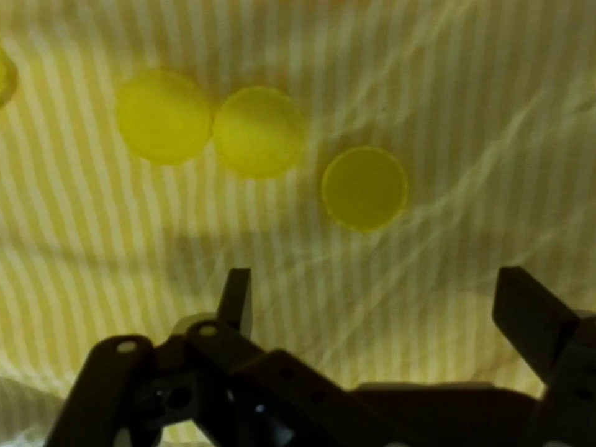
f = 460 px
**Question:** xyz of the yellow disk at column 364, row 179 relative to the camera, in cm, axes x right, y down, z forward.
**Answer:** 2.7, -1.7, 16.8

